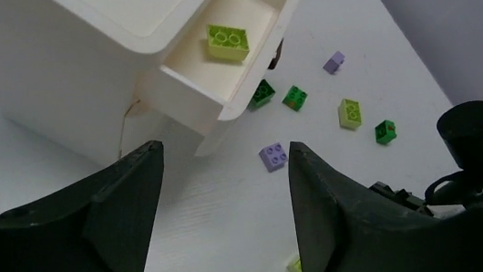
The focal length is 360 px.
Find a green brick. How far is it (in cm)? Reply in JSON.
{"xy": [227, 41], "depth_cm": 40.0}
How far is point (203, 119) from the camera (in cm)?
32.4
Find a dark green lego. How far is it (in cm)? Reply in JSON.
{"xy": [386, 128], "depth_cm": 63.2}
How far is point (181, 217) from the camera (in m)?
0.465
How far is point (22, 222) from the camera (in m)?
0.065
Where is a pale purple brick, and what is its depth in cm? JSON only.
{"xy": [273, 155], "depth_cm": 53.7}
